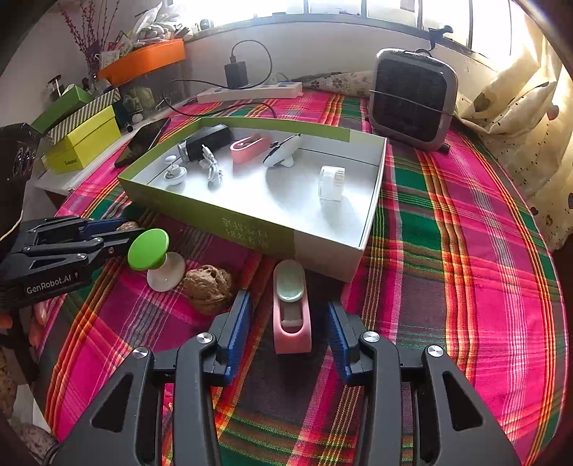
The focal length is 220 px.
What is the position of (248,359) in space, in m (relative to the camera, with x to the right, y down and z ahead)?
(-0.020, 0.065, 0.107)

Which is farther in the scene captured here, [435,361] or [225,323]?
[225,323]

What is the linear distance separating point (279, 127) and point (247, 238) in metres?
0.152

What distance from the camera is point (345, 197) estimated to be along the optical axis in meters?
0.180

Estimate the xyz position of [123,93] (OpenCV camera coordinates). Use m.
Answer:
(-0.472, -0.430, 0.404)

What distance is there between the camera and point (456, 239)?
146mm

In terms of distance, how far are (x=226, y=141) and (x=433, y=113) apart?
0.263 metres

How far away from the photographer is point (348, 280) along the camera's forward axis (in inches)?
5.05

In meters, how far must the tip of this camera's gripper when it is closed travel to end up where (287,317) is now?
0.029

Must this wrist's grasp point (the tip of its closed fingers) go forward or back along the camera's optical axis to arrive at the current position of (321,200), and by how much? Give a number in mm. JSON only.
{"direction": "forward", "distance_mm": 50}

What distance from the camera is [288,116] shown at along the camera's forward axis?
1.034 ft

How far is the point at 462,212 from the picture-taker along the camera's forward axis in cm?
16.6

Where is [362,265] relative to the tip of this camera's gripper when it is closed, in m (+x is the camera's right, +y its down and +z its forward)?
(0.050, -0.020, 0.011)

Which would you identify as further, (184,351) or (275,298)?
(275,298)

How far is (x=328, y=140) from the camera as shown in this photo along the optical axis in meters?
0.212

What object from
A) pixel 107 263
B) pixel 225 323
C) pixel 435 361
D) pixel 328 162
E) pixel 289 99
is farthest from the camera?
pixel 289 99

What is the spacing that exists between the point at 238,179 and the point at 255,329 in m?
0.144

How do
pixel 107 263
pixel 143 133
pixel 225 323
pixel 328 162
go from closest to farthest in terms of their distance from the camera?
pixel 225 323, pixel 107 263, pixel 328 162, pixel 143 133

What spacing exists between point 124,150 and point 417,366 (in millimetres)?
458

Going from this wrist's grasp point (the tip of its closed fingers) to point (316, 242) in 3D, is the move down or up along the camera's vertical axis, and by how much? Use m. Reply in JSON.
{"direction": "up", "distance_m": 0.035}

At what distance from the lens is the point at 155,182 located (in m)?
0.218

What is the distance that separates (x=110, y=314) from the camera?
0.402ft

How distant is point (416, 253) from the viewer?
0.142 meters

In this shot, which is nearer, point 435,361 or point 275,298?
point 435,361

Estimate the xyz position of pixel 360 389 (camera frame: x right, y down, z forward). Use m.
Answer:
(0.040, 0.078, 0.092)

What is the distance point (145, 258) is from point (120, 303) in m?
0.055

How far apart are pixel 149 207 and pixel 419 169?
29.3cm
